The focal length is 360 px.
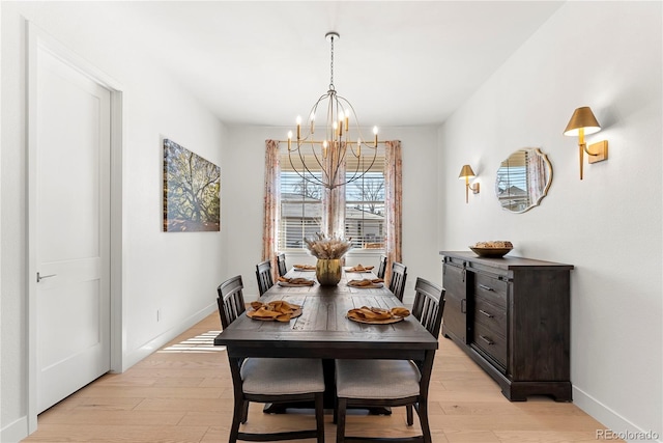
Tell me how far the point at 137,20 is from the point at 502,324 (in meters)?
3.60

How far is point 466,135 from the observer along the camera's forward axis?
175 inches

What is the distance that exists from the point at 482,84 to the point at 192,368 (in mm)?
4056

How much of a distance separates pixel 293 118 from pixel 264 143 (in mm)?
727

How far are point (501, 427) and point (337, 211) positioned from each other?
3.77 metres

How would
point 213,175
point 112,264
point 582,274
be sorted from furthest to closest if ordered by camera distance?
1. point 213,175
2. point 112,264
3. point 582,274

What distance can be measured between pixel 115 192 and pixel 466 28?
3092 mm

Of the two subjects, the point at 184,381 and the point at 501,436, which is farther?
the point at 184,381

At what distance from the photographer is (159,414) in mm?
2293

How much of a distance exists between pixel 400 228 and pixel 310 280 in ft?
9.03

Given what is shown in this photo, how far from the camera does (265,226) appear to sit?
18.0ft

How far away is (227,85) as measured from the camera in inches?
157

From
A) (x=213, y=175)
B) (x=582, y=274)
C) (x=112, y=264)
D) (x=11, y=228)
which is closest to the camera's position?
(x=11, y=228)

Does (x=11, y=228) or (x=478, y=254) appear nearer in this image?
(x=11, y=228)

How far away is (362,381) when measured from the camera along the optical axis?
177cm

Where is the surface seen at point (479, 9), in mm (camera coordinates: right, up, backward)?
(1067, 1527, -2578)

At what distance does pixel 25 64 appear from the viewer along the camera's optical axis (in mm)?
2000

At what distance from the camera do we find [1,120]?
1.87 metres

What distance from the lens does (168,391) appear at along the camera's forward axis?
2.60 m

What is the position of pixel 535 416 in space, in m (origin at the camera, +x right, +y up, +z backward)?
(1.30, -1.24, -2.27)

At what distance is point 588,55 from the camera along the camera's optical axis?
7.67ft

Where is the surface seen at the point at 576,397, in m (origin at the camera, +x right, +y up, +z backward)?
(1.66, -1.19, -2.41)
